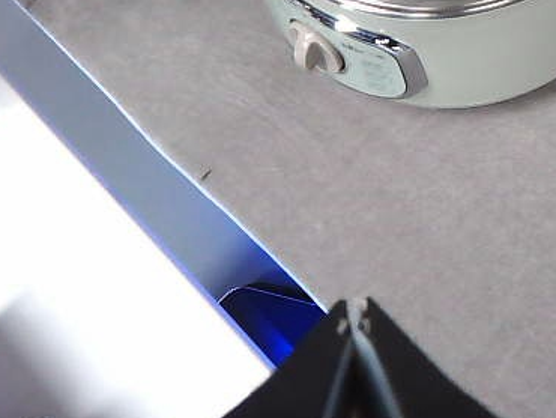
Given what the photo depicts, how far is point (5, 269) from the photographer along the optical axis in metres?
0.50

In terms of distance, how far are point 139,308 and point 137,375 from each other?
42 mm

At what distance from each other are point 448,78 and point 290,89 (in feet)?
0.47

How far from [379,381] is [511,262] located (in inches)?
13.22

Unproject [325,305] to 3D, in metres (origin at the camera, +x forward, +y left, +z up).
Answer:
(0.435, -0.030, -0.062)

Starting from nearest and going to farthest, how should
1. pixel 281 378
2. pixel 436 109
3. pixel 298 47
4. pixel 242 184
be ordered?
pixel 281 378
pixel 298 47
pixel 436 109
pixel 242 184

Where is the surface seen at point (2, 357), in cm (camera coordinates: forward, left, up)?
(47.9, 18.1, -9.8)

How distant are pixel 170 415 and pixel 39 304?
0.399 feet

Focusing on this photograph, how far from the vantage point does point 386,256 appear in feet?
1.41

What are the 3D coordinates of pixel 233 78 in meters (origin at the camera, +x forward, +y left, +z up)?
(0.493, 0.032, 0.094)

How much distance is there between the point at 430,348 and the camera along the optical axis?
41.0 centimetres

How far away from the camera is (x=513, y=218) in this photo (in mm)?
412

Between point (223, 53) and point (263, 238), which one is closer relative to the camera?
point (263, 238)

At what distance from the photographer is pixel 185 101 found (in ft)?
1.64

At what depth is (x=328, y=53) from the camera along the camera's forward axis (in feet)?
1.17

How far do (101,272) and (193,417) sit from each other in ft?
0.38

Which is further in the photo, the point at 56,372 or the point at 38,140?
the point at 38,140

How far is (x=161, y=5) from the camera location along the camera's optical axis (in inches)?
20.69

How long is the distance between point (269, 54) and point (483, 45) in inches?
7.55

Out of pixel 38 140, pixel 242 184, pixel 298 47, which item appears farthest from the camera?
pixel 38 140

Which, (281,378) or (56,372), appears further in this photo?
(56,372)

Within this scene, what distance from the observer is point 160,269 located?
1.518 ft

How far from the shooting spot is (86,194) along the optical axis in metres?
0.49
